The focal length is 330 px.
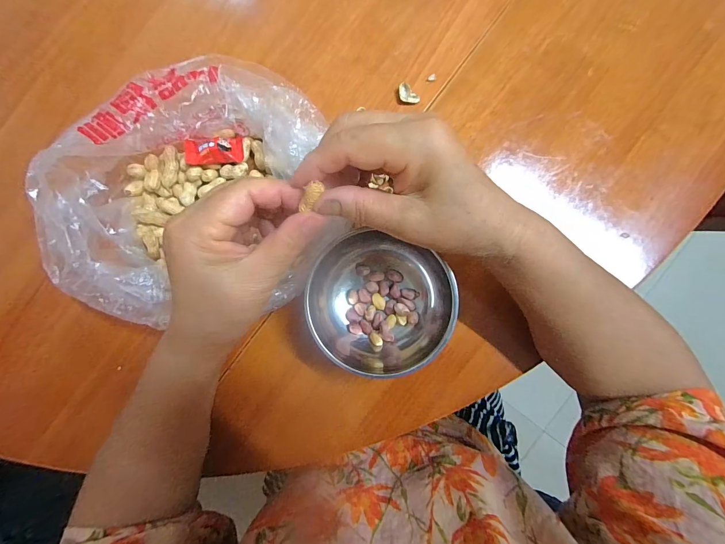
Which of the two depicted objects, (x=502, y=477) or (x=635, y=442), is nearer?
(x=635, y=442)

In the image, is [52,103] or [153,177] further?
[52,103]

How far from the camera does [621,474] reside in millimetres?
228

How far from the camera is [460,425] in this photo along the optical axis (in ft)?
1.52

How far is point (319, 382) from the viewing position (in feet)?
1.04

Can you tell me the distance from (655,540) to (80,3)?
0.66 meters

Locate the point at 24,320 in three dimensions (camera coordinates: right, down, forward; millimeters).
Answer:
(-345, 50, 340)

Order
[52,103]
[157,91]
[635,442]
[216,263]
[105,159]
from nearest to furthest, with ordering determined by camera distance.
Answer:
[216,263]
[635,442]
[157,91]
[105,159]
[52,103]

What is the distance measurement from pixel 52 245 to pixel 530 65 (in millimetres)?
439

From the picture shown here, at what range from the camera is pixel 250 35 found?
1.088ft

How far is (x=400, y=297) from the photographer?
11.52 inches

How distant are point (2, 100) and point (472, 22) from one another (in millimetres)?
489

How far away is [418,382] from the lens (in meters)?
0.31

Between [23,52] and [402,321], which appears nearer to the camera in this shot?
[402,321]

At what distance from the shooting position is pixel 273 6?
33.2 cm

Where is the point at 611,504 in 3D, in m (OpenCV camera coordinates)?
(0.165, 0.154, 0.220)

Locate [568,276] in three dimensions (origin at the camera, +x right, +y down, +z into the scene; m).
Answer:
(0.137, 0.003, 0.221)

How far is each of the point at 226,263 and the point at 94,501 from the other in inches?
8.55

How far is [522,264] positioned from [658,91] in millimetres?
247

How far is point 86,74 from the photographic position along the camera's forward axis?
348mm

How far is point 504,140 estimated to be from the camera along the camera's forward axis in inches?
12.20

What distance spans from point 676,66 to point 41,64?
0.63 metres

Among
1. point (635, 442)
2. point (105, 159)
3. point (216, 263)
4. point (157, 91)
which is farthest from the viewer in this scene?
point (105, 159)
